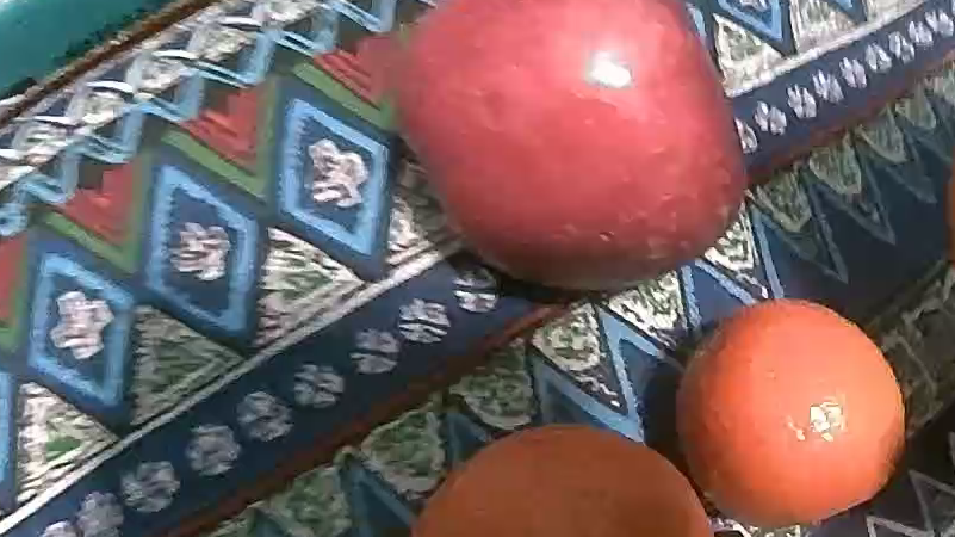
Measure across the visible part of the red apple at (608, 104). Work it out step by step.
True size ≈ 5.6 cm
Opposite edges: (434, 192), (710, 53)
Apparent size = √((710 - 434)² + (192 - 53)²) = 309 px
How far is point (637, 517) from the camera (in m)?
0.095
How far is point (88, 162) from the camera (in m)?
0.144
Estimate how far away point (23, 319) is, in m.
0.136
